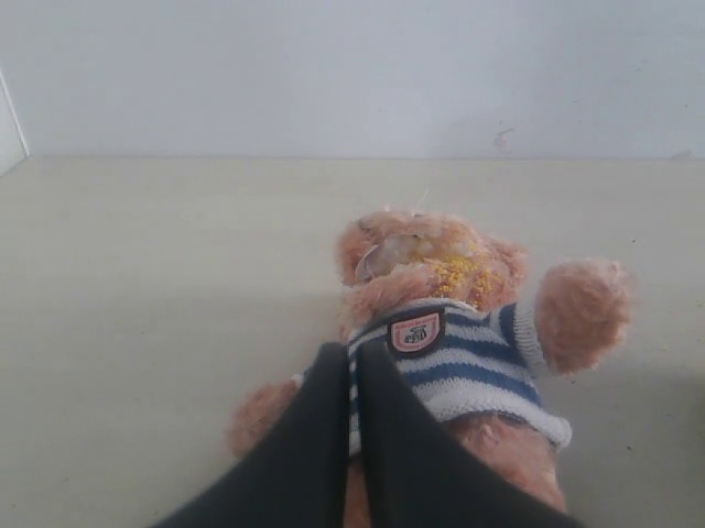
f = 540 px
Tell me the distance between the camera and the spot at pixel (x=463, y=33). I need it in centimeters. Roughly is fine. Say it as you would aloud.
sixty centimetres
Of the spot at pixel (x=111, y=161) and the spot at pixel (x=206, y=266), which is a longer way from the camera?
the spot at pixel (x=111, y=161)
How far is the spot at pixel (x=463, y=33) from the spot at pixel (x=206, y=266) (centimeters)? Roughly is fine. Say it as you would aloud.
thirty-seven centimetres
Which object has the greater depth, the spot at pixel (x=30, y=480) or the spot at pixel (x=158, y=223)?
the spot at pixel (x=158, y=223)
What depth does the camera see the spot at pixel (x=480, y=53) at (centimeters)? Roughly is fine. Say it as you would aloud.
sixty-one centimetres
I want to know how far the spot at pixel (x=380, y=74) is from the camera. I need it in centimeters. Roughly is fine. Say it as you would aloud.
sixty-two centimetres
